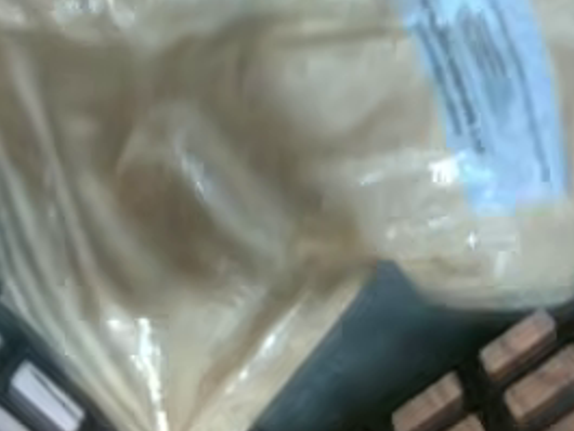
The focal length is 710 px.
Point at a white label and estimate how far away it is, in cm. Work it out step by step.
Position in the image: (484, 53)
Endpoints: (435, 87), (542, 45)
Apparent size = √((542 - 435)² + (87 - 45)²) = 115 px
True size ≈ 3.1 cm
Distance from the camera = focal length × true size / apparent size = 710 × 3.1 / 115 = 19.1 cm
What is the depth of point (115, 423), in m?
0.225
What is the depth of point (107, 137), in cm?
18.9
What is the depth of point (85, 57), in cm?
19.6
